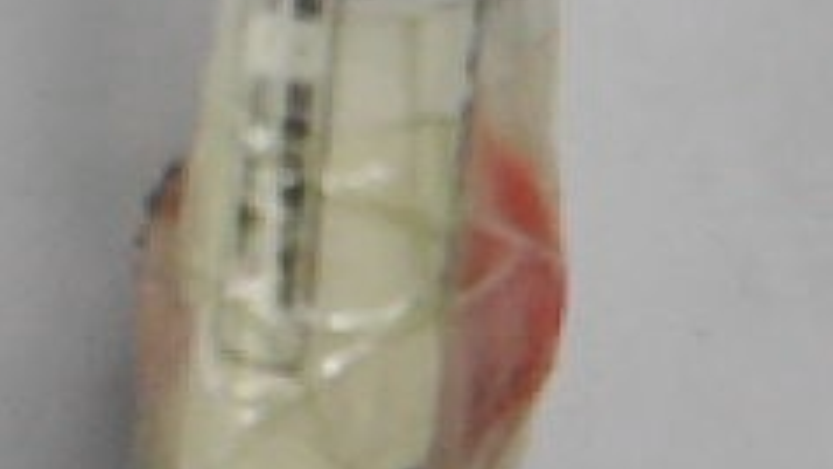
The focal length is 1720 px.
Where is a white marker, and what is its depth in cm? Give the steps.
Position in the image: (327, 152)
Edge pixels: (185, 283), (446, 313)
Apparent size = √((446 − 185)² + (313 − 283)²) = 263 px
True size ≈ 1.5 cm
Depth = focal length × true size ÷ apparent size = 1720 × 1.5 ÷ 263 = 9.8 cm
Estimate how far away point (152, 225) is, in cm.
10.4
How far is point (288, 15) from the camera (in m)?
0.092
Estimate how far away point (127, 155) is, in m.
0.140
